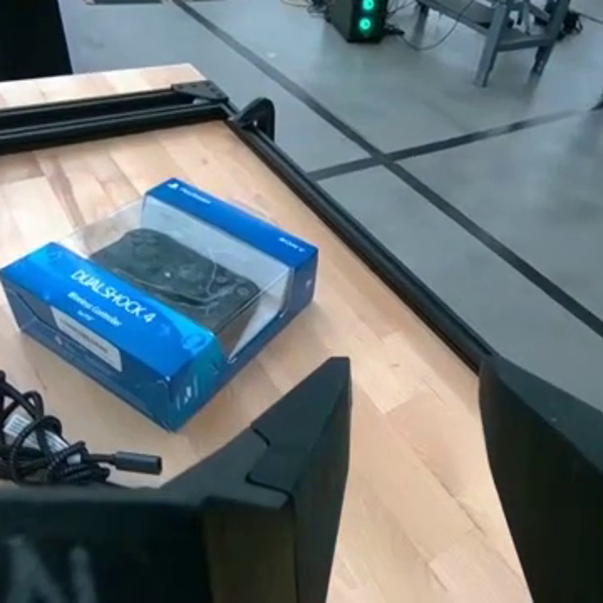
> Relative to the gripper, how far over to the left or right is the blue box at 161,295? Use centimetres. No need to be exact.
Left 17 cm
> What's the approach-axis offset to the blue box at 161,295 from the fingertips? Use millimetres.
304 mm
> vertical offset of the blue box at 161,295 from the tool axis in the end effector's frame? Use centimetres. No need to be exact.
Down 9 cm
